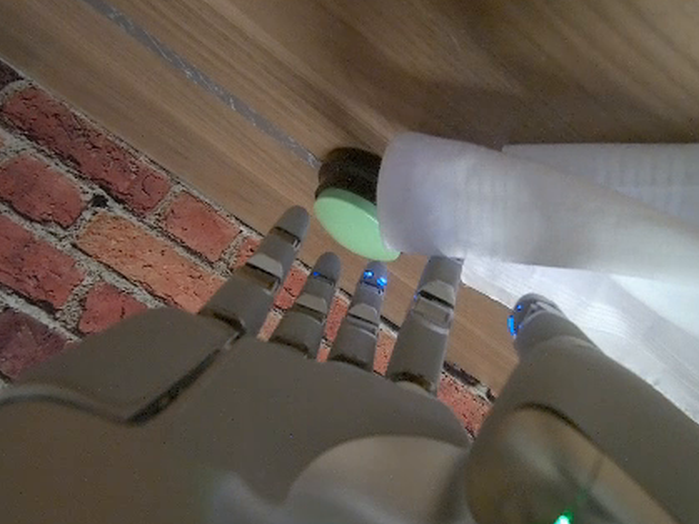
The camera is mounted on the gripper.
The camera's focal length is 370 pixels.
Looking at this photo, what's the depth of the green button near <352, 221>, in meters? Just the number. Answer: 0.249
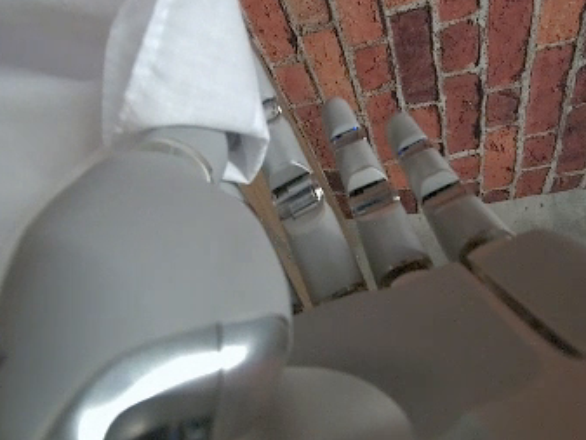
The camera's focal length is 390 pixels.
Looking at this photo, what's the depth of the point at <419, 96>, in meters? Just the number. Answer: 0.688
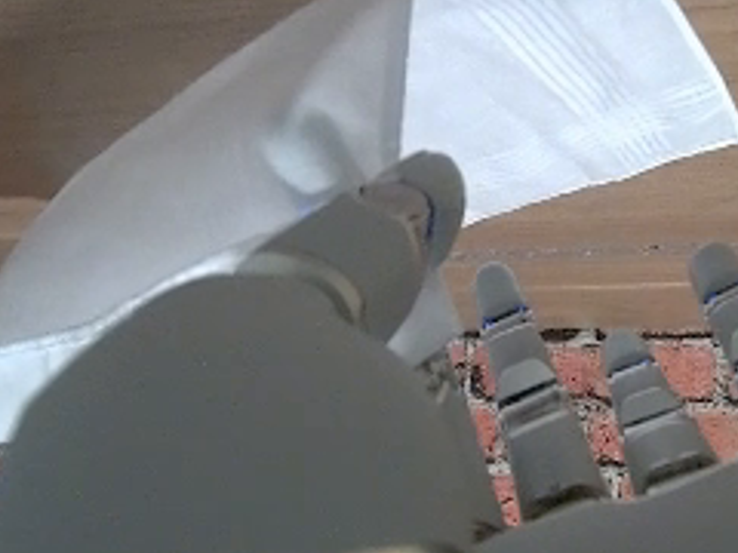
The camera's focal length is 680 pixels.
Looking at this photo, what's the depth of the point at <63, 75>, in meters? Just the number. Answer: 0.340
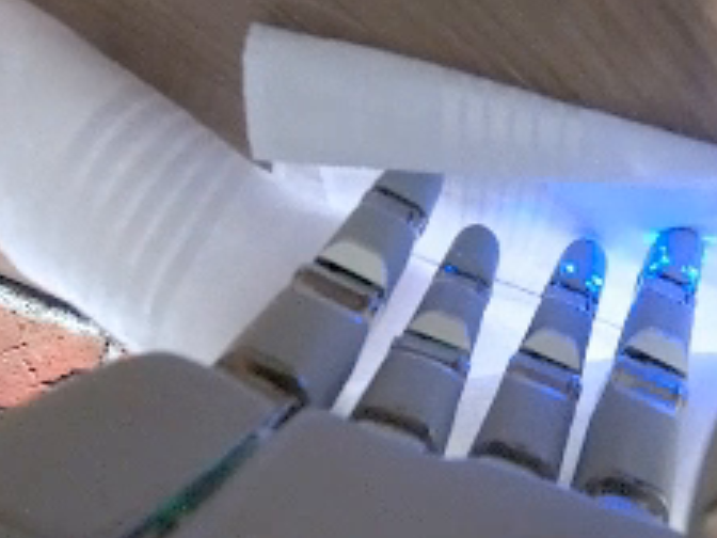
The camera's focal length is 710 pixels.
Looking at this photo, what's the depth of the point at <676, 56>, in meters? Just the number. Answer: 0.097
